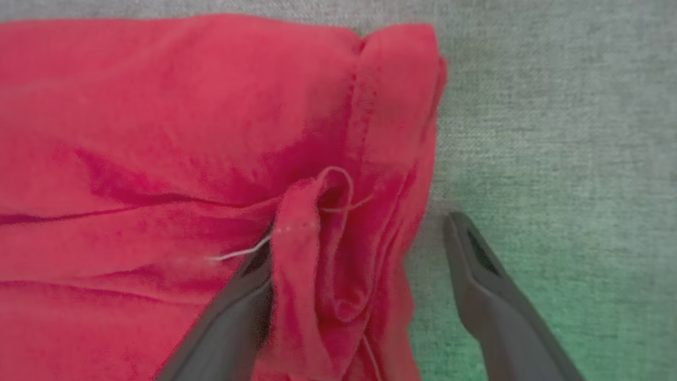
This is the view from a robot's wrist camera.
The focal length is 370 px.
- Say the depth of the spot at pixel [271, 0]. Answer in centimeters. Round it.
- Looks like 10 centimeters.
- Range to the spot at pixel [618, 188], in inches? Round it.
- It's roughly 3 inches from the lens.
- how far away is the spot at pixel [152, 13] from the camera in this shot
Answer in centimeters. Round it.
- About 11 centimeters from the camera.
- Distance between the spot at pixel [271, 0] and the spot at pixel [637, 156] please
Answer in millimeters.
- I get 105 millimeters.
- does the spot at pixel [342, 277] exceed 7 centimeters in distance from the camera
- Yes
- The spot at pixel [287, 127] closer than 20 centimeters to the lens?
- Yes
